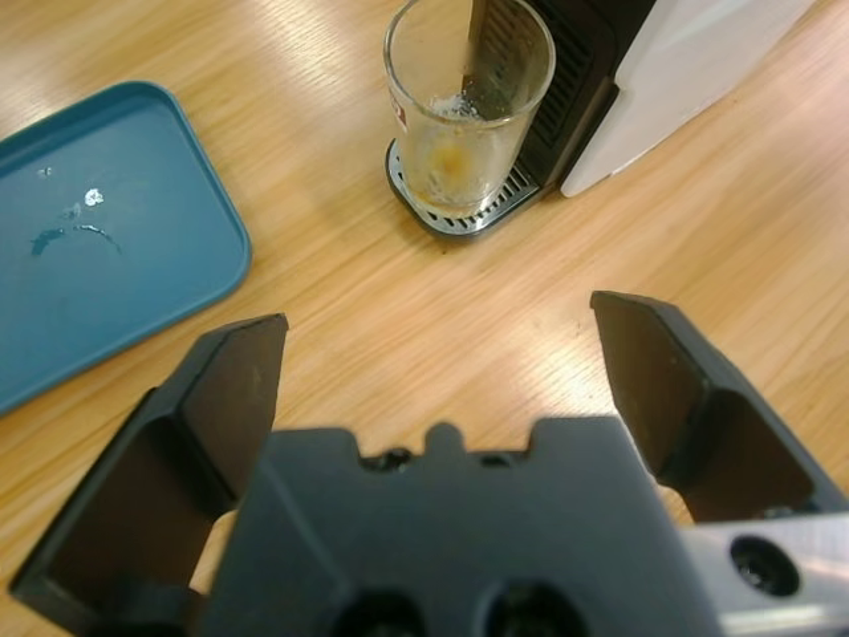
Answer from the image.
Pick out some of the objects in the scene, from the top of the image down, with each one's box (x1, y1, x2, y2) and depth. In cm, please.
- clear drinking glass: [383, 0, 555, 218]; 23.7 cm
- black white coffee machine: [386, 0, 813, 236]; 16.0 cm
- blue tray: [0, 82, 251, 414]; 25.2 cm

